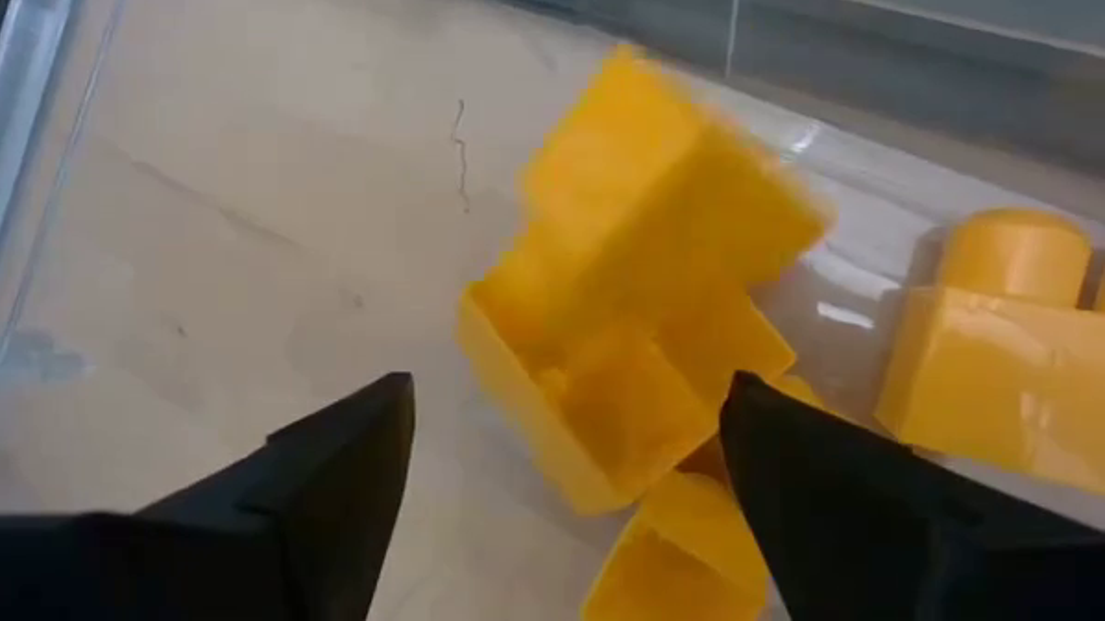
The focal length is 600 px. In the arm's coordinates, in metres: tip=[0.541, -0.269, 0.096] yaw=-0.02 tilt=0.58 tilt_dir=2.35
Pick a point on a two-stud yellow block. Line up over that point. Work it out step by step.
Two-stud yellow block: pixel (614, 326)
Where the gripper would land: (633, 372)
Offset right in the picture ≈ -0.003 m
Offset up in the picture ≈ 0.011 m
Picture right, in the arm's axes = (cos(yaw), sin(yaw)) = (cos(-0.02), sin(-0.02)) = (1.000, -0.020)
Picture up, in the arm's axes = (-sin(yaw), cos(yaw)) = (0.020, 1.000)
Move = offset right × picture right + offset up × picture up = -0.003 × (1.000, -0.020) + 0.011 × (0.020, 1.000) = (-0.003, 0.011) m
Goal = tip + move = (0.541, -0.269) + (-0.003, 0.011) = (0.538, -0.258) m
Distance to move = √((-0.003)² + 0.011²) = 0.011 m
Lined up before the move (within 0.02 m)? 0.011 < 0.02, so yes
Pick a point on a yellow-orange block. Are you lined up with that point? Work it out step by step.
Yellow-orange block: pixel (996, 370)
Where the gripper would land: (633, 372)
Offset right in the picture ≈ 0.076 m
Offset up in the picture ≈ 0.003 m
Picture right, in the arm's axes = (cos(yaw), sin(yaw)) = (cos(-0.02), sin(-0.02)) = (1.000, -0.020)
Picture up, in the arm's axes = (-sin(yaw), cos(yaw)) = (0.020, 1.000)
Move = offset right × picture right + offset up × picture up = 0.076 × (1.000, -0.020) + 0.003 × (0.020, 1.000) = (0.076, 0.001) m
Goal = tip + move = (0.541, -0.269) + (0.076, 0.001) = (0.617, -0.268) m
Distance to move = √(0.076² + 0.001²) = 0.076 m
Lined up (within 0.02 m)? 0.076 ≥ 0.02, so no
